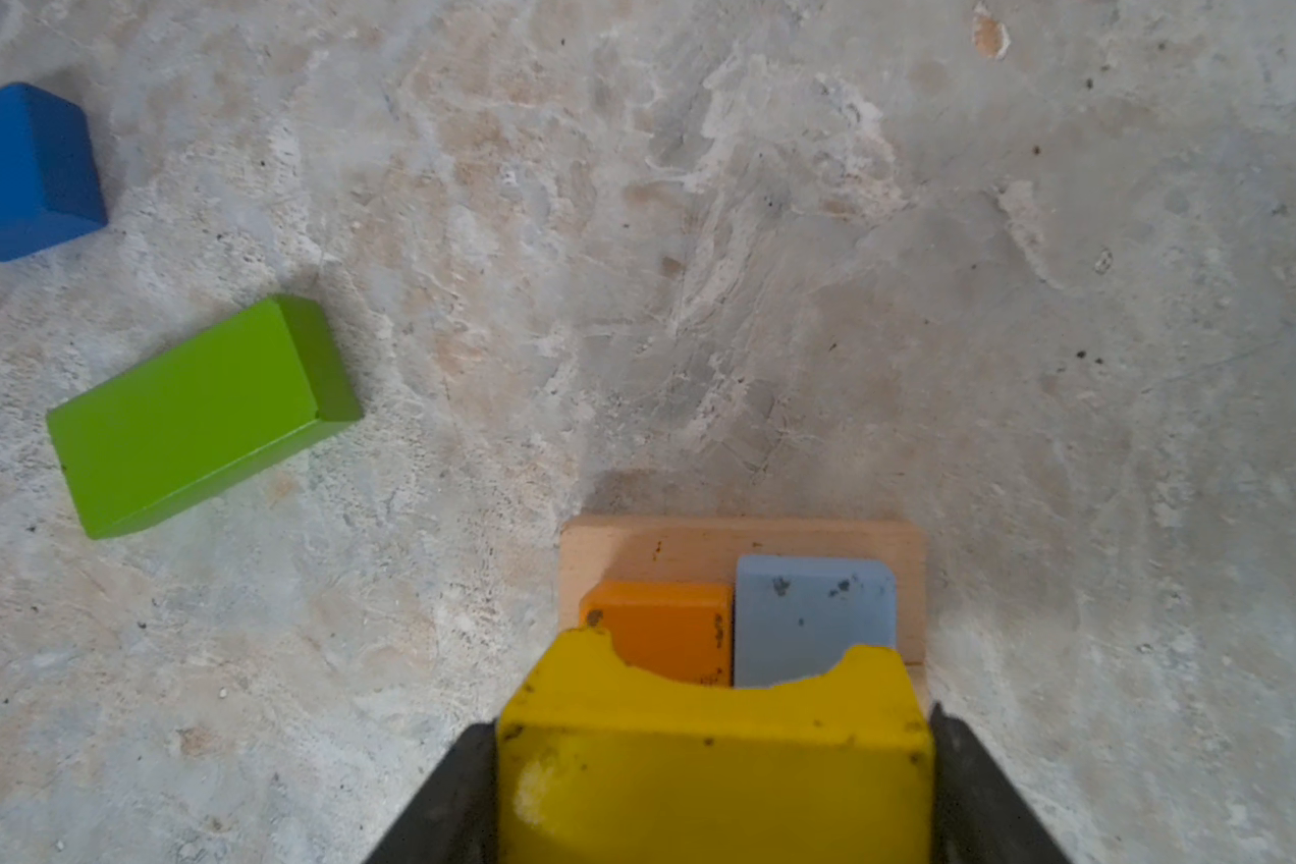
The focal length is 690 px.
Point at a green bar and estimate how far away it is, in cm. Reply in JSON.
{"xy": [236, 396], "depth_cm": 15.0}
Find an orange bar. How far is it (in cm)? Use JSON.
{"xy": [664, 622], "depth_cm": 12.7}
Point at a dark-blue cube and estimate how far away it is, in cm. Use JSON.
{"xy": [6, 151], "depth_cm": 15.7}
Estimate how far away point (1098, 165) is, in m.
0.153
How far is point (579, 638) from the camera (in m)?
0.109
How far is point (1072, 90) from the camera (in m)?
0.154
